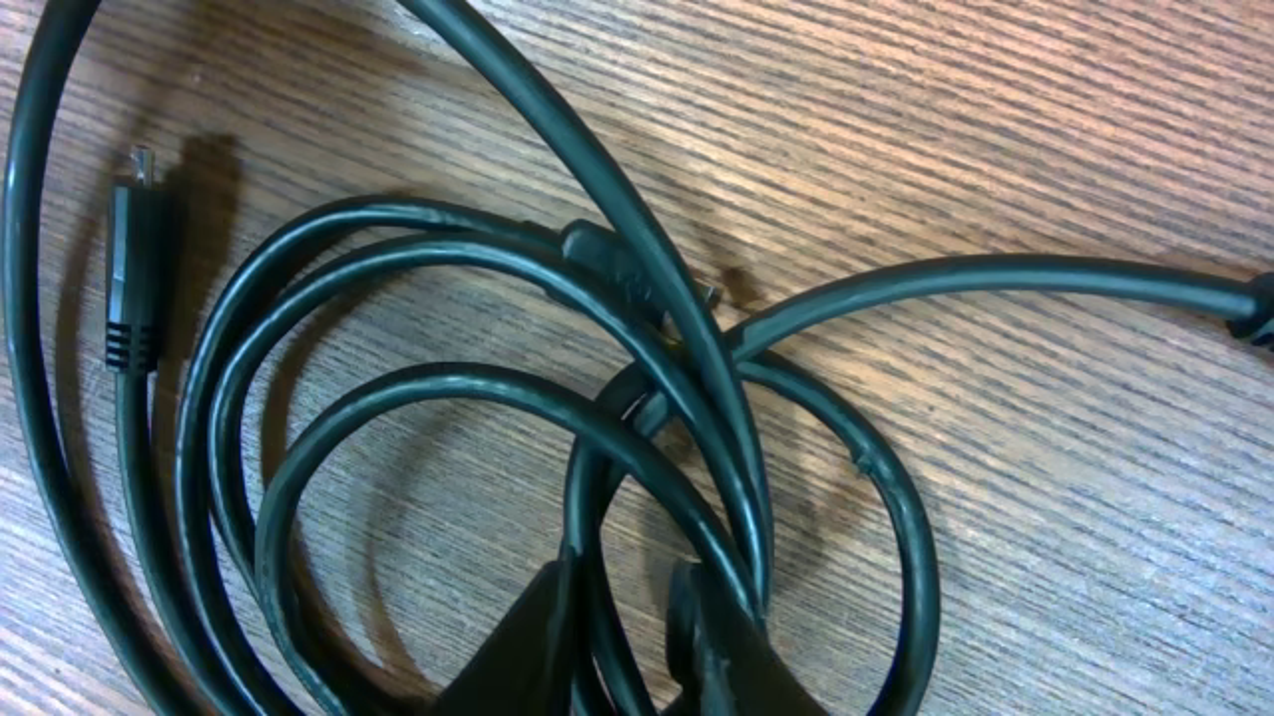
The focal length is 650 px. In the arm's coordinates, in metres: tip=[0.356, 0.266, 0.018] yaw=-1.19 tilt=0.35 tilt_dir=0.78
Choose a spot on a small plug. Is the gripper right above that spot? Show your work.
Small plug: at (138, 261)
Spot straight below the gripper: (651, 524)
Offset right in the picture ≈ -0.101 m
Offset up in the picture ≈ 0.049 m
Picture right, in the arm's axes = (cos(yaw), sin(yaw)) = (cos(-1.19), sin(-1.19)) = (0.372, -0.928)
Picture up, in the arm's axes = (-sin(yaw), cos(yaw)) = (0.928, 0.372)
Move = offset right · picture right + offset up · picture up = -0.101 · (0.372, -0.928) + 0.049 · (0.928, 0.372) = (0.008, 0.112) m
Target = tip + move = (0.356, 0.266) + (0.008, 0.112) = (0.364, 0.378) m
Length of the move = √(0.008² + 0.112²) = 0.112 m
Lined up (within 0.02 m)? 0.112 ≥ 0.02, so no
